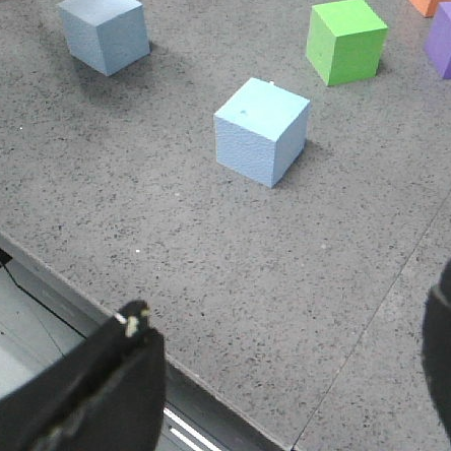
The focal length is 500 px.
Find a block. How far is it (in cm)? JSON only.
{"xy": [260, 125], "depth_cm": 40.8}
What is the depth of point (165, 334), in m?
0.35
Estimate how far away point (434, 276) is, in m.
0.40
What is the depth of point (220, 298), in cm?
37.3
